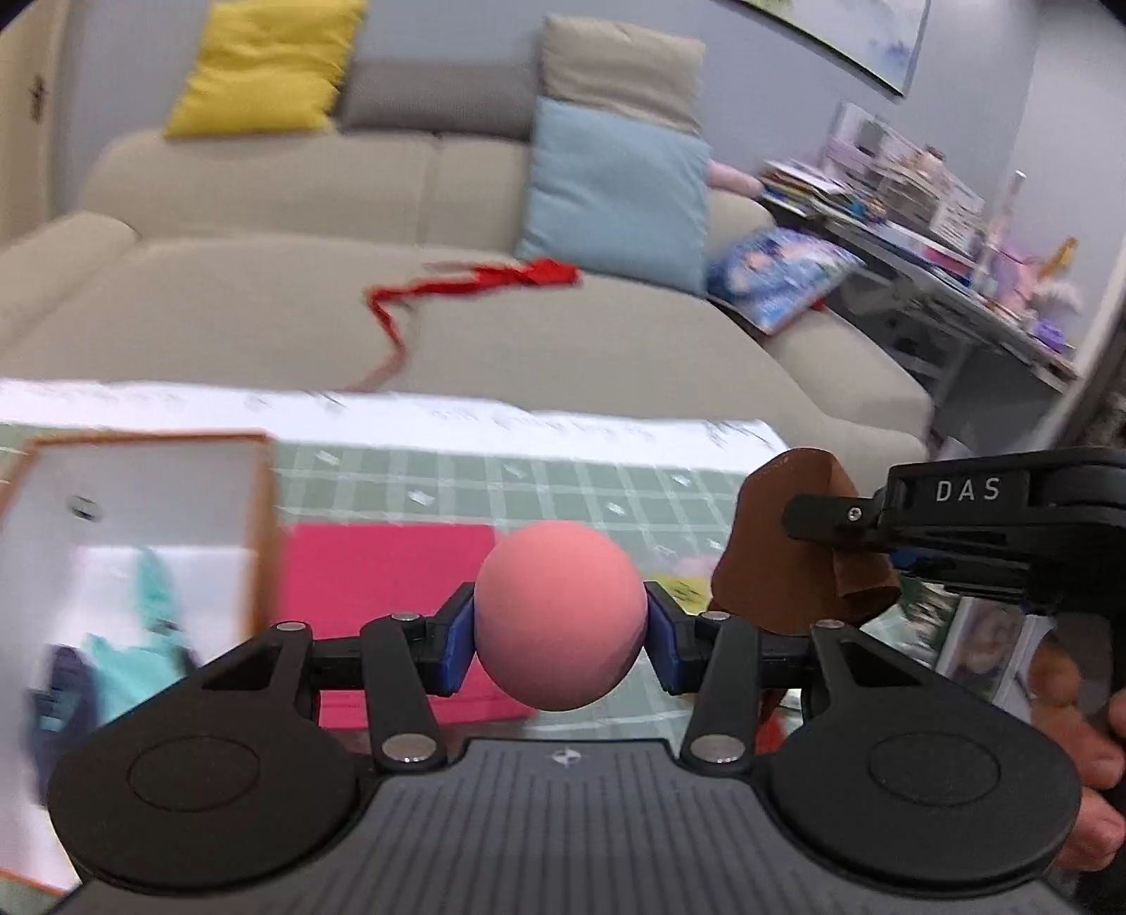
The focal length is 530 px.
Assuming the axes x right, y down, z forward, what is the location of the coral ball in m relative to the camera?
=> (-0.001, 0.029, 0.112)
